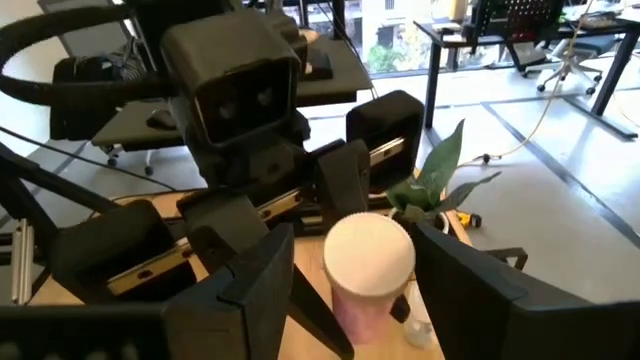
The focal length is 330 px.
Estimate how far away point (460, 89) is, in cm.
341.4
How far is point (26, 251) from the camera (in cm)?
55.4
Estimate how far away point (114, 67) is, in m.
2.179
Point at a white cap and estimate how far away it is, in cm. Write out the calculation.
Pixel: (370, 253)
Endpoints: (324, 255), (414, 255)
Size in the image = 414 - 324 = 90 px
Physical size ≈ 2.7 cm
Depth = focal length * physical size / size in the image = 330 * 2.7 / 90 = 9.9 cm
